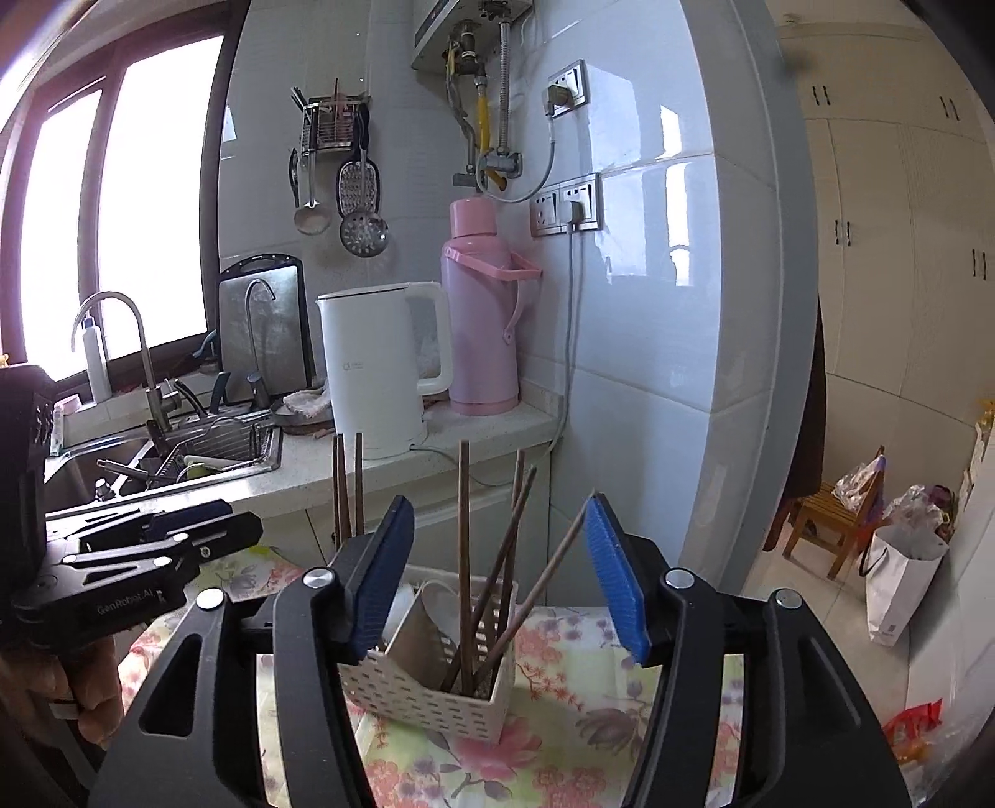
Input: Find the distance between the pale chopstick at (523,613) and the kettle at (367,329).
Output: Approximately 41.5 centimetres.
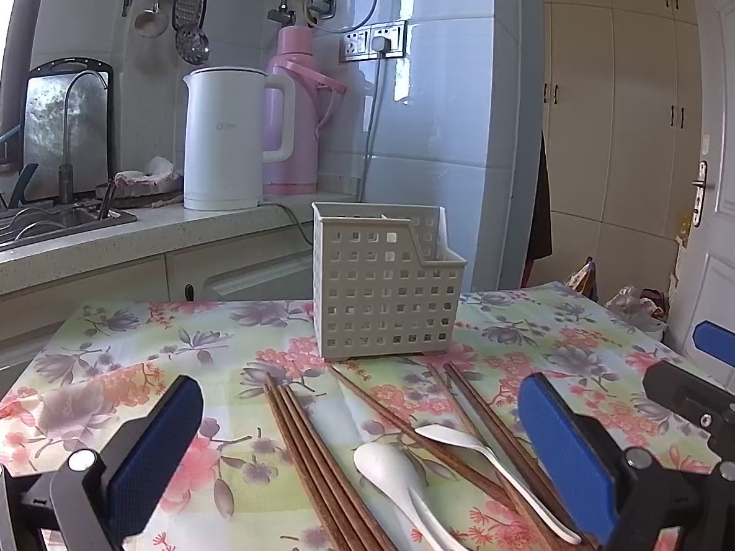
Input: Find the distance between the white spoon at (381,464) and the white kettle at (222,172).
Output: Approximately 52.8 centimetres.
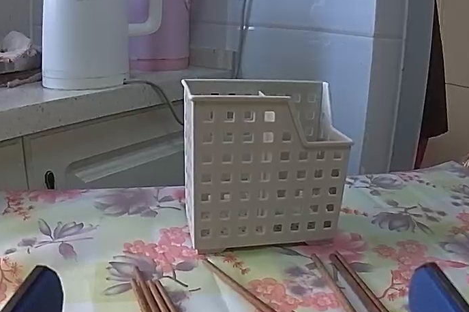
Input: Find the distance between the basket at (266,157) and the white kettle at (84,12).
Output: Approximately 40.2 centimetres.
